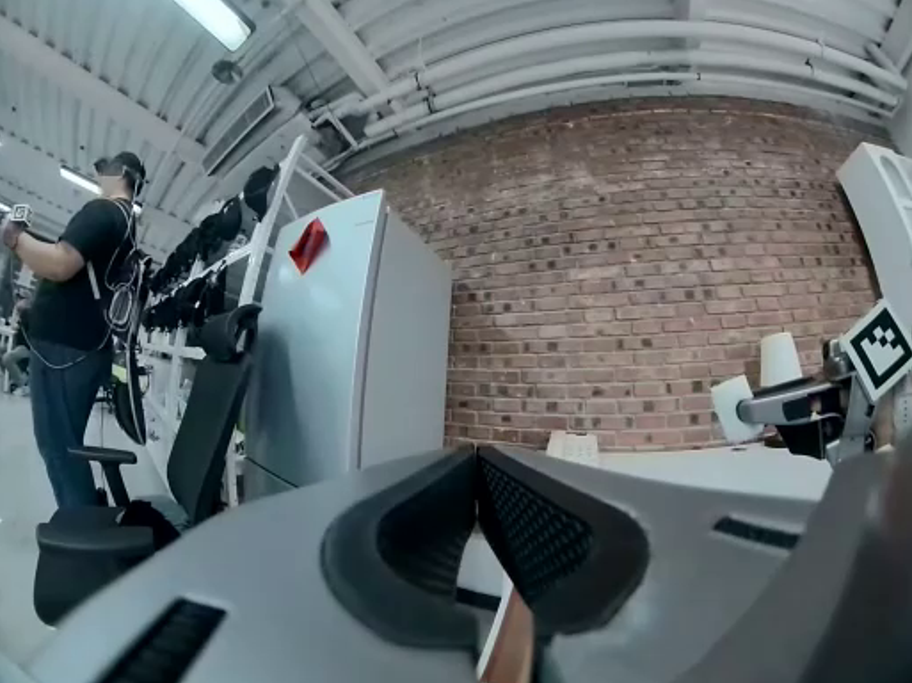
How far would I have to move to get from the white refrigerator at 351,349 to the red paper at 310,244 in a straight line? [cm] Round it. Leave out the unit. 37
